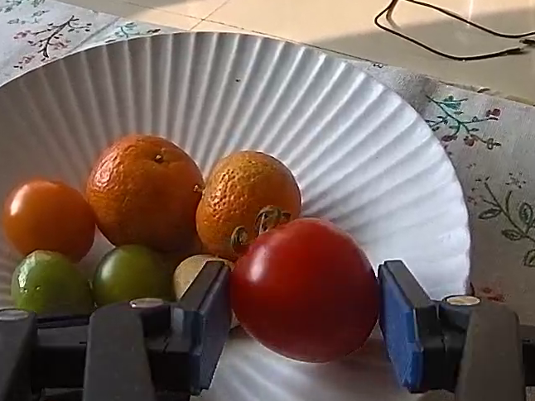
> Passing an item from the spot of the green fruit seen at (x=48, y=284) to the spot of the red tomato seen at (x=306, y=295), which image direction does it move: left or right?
right
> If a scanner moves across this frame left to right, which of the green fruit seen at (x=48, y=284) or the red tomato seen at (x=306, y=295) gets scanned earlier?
the green fruit
